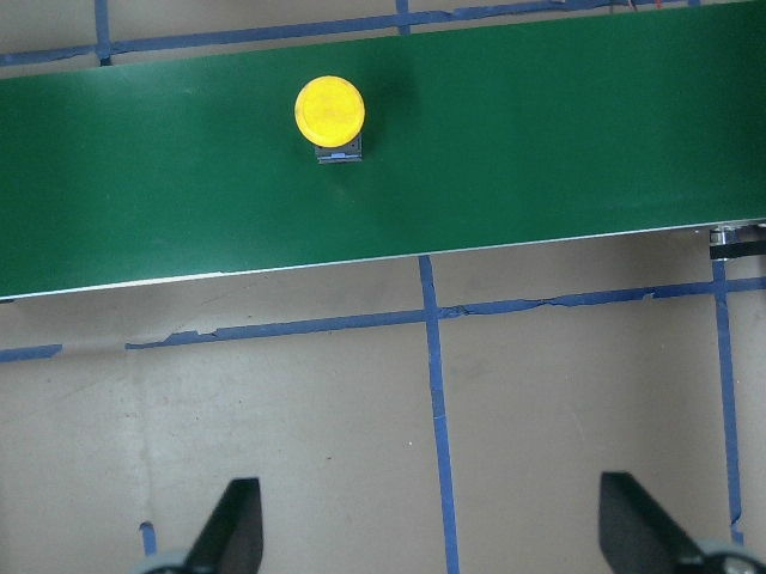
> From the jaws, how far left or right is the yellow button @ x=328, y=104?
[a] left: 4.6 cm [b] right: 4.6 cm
a
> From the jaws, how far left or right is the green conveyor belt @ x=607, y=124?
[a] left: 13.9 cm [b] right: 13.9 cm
b
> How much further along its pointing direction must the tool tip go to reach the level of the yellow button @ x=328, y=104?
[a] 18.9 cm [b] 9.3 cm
a
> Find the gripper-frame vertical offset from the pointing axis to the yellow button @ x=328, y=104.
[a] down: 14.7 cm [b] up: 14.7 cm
b
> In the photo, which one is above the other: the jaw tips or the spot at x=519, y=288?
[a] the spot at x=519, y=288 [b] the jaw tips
a
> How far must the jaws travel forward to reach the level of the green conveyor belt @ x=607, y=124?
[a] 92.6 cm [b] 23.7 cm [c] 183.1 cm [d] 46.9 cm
b
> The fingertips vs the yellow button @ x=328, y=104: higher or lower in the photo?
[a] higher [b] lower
b
